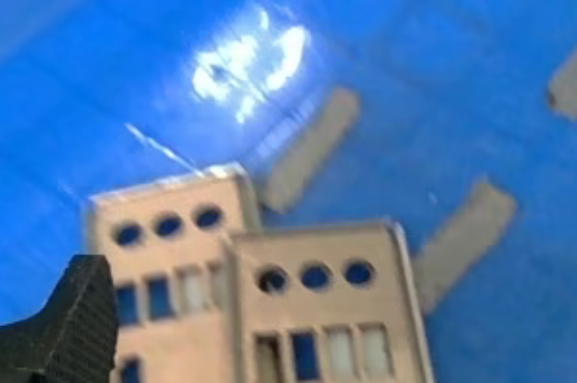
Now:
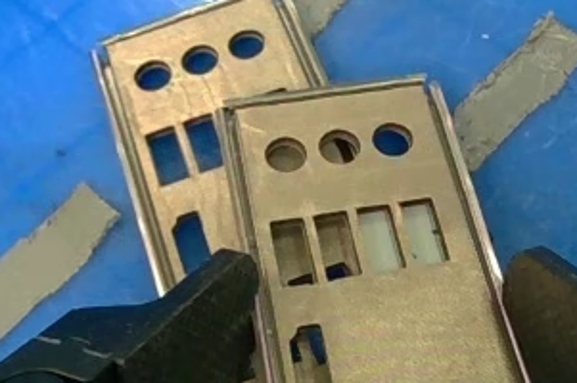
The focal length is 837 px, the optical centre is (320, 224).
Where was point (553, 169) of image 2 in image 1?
[491, 310]
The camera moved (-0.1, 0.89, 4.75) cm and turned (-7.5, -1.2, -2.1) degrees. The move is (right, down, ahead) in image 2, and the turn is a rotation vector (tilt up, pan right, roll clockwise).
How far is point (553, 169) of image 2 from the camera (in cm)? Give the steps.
In image 1: (491, 310)
Lens distortion: small
With the camera's turn undone = (491, 310) rotated by (7.5, 1.2, 2.1) degrees = (507, 207)
Disparity in x = 507 − 553 = -46 px
Pixels from centre = 507 − 320 = 187 px
Depth = (focal length × move right − pixels from centre × move ahead) ÷ disparity = (837 × (-0.1) − 187 × 4.75) ÷ (-46) = (-83.7 − 888.25) ÷ (-46) = -971.95 ÷ (-46) = 21.1 cm
